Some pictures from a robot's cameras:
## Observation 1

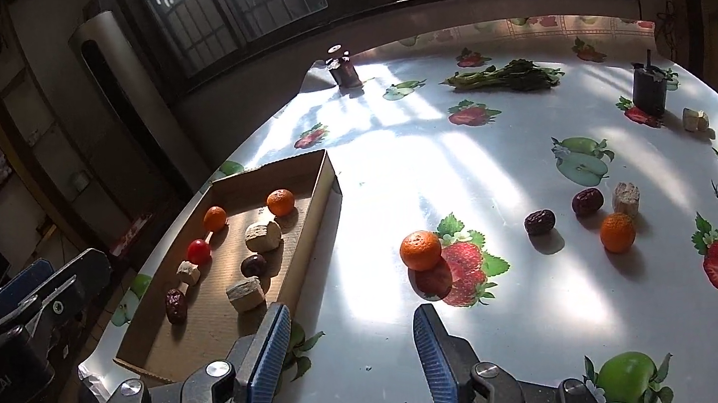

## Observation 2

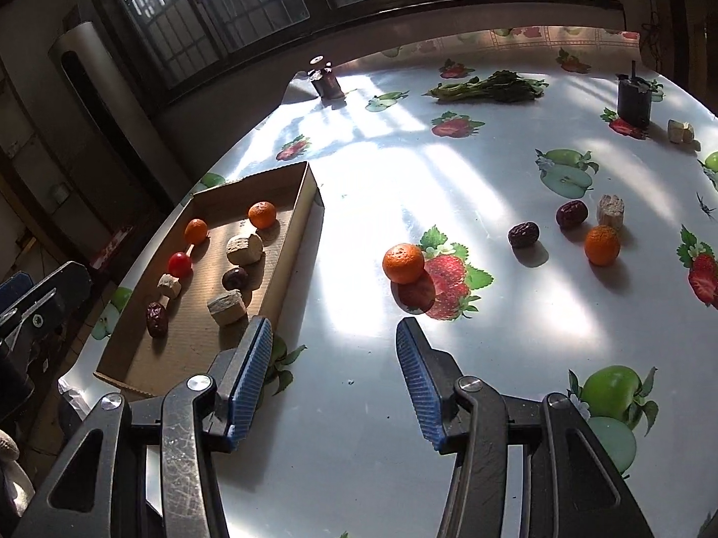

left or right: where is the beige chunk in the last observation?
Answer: Left
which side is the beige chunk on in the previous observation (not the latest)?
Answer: Left
